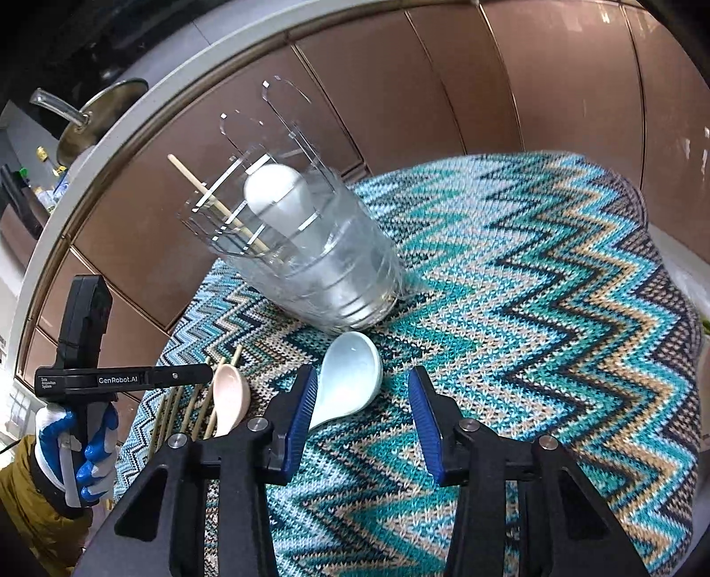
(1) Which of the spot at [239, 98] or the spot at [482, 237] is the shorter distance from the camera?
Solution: the spot at [482, 237]
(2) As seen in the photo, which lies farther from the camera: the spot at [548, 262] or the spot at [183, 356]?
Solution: the spot at [183, 356]
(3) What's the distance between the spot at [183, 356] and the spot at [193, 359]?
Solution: 0.035 metres
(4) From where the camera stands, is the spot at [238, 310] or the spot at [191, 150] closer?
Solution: the spot at [238, 310]
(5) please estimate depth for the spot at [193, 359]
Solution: 0.288 metres
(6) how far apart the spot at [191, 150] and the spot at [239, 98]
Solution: 0.123 metres
